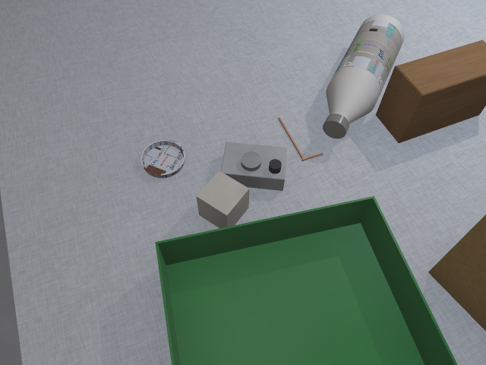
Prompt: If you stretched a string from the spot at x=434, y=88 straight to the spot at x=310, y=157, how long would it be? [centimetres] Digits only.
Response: 16.2

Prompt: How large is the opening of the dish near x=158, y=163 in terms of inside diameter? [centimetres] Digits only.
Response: 5.1

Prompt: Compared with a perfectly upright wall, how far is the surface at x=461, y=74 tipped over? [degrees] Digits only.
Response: 90

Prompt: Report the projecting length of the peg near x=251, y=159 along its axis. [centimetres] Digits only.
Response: 0.7

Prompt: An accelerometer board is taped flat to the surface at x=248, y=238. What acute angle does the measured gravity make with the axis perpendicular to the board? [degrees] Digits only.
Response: 90

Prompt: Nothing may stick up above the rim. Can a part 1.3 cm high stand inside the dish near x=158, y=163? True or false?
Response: false

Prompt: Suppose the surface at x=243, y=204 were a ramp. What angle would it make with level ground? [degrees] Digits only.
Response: 90

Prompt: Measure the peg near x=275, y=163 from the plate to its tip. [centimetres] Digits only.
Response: 1.0

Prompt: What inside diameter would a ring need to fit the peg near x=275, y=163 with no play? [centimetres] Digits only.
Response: 1.4

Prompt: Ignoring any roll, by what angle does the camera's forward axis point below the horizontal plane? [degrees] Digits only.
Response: 56

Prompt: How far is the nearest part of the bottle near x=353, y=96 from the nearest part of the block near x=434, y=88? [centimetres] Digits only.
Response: 0.4

